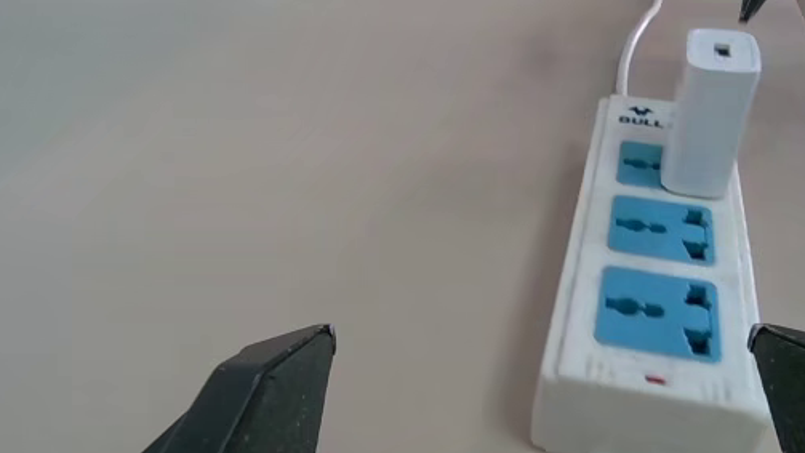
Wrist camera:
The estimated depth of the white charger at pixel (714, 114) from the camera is 20 centimetres.
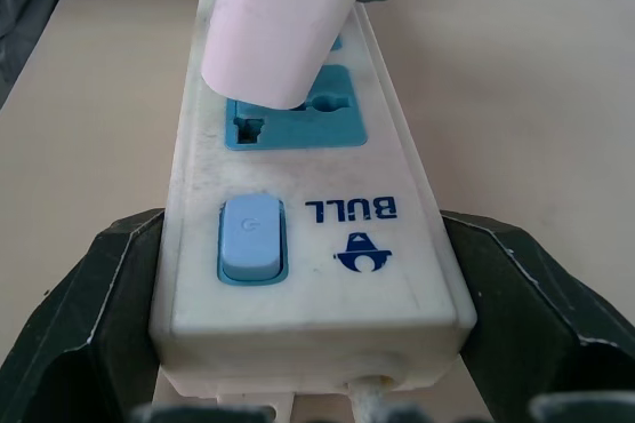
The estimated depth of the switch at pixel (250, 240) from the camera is 8 centimetres.
